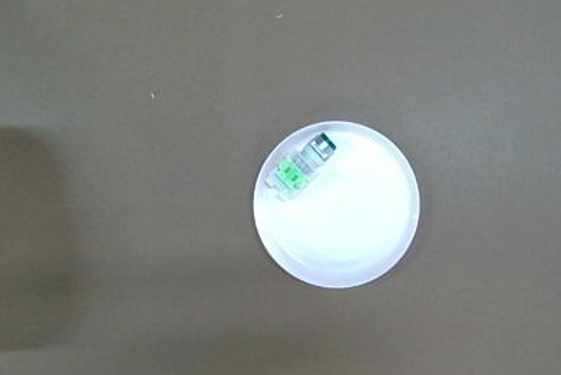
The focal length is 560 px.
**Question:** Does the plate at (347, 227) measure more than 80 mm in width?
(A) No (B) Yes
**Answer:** B

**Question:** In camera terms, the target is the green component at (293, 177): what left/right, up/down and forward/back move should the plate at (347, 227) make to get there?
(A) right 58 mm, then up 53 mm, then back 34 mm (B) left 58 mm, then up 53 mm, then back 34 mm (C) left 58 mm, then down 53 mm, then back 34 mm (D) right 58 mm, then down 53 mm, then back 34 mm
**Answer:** B

